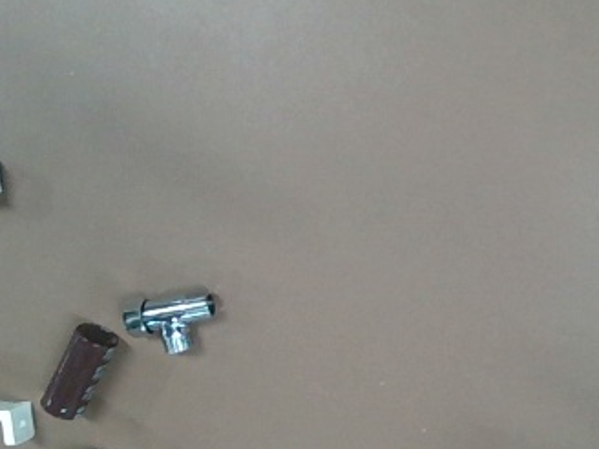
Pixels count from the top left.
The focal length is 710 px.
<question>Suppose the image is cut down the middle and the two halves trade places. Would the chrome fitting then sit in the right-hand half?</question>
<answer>Yes.</answer>
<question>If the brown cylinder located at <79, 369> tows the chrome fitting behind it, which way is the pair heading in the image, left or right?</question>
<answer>Left.</answer>
